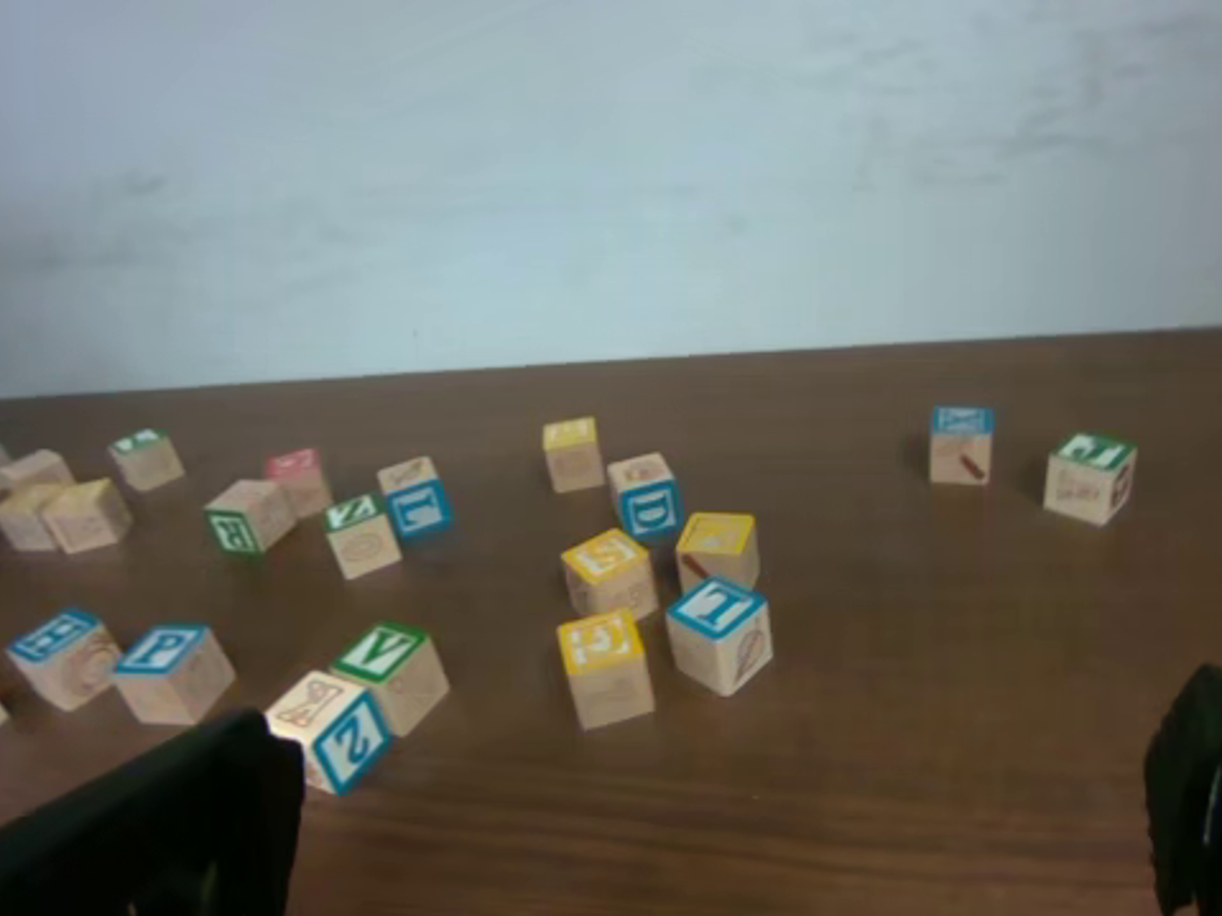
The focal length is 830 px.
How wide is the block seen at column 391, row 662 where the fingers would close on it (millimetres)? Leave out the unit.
40
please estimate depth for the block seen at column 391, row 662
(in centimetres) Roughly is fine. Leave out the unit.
33
